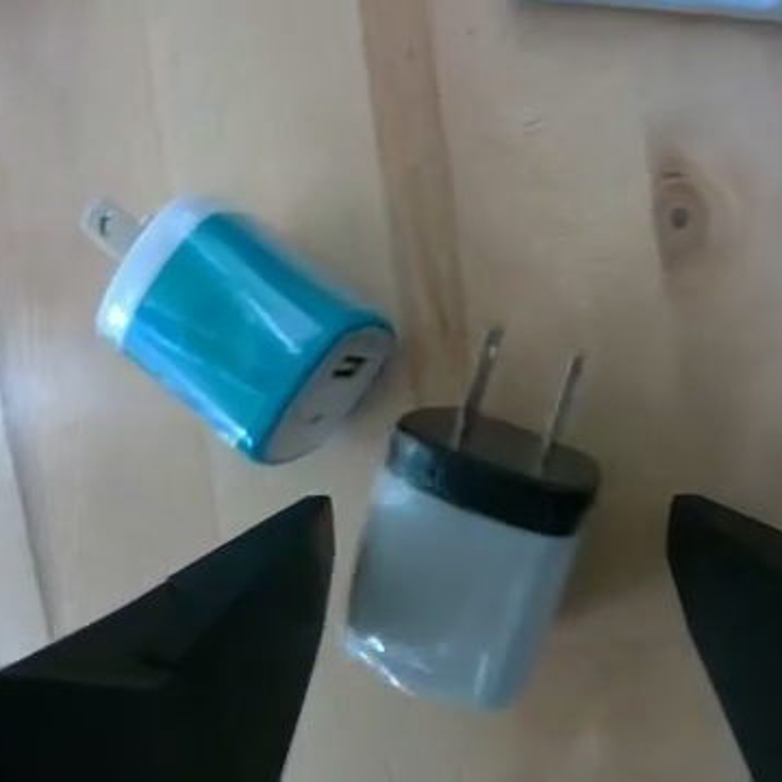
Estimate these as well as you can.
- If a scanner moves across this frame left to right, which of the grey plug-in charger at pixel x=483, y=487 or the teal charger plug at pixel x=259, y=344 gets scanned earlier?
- The teal charger plug.
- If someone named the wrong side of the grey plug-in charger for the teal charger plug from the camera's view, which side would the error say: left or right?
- Right.
